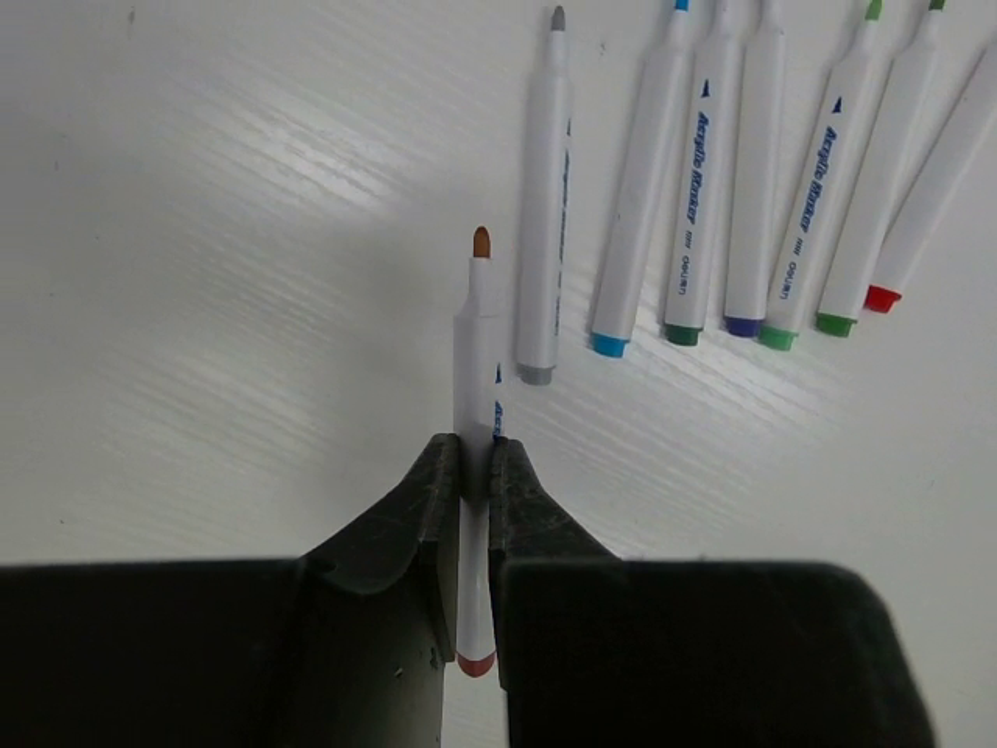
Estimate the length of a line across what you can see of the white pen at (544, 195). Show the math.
Real size: about 1.4 cm
Edges: (524, 194), (567, 197)
Apparent size = sqrt((567 - 524)^2 + (197 - 194)^2) = 43 px
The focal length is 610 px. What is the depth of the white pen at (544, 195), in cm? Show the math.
Depth = focal length * real size / apparent size = 610 * 1.4 / 43 = 19.9 cm
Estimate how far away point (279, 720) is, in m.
0.035
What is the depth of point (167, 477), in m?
0.194
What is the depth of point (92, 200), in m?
0.172
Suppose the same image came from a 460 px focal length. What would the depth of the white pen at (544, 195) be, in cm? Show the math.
Depth = focal length * real size / apparent size = 460 * 1.4 / 43 = 15.0 cm
